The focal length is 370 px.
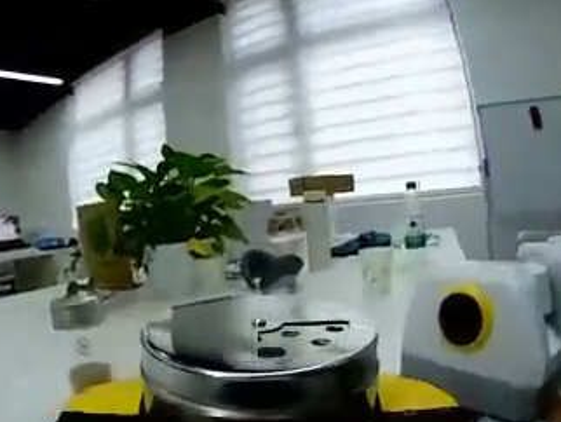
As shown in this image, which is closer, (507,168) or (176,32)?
(507,168)

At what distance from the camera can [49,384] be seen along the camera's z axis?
35.3 centimetres

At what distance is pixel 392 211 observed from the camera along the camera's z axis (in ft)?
6.974

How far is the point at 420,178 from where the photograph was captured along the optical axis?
211.1cm

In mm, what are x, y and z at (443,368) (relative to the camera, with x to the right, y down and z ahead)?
(69, 66, 133)

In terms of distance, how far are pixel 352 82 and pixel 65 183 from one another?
11.141 feet

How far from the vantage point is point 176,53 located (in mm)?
2874

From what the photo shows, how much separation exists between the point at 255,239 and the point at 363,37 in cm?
164.0

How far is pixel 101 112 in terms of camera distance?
11.214ft

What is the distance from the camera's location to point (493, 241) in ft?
5.487

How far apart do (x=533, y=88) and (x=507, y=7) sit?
53.0 centimetres

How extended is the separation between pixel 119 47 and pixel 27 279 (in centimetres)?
241.4

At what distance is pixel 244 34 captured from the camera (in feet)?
8.452

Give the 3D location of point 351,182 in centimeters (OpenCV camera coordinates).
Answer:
(34.4, -14.0, 175.9)

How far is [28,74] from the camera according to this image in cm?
290.8

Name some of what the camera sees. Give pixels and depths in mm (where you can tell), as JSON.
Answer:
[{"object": "brushed-metal shaker lid", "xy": [260, 386]}, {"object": "leafy green potted plant", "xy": [168, 208], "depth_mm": 814}]

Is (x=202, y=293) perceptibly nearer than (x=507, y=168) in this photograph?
Yes

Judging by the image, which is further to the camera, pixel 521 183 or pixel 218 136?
pixel 218 136
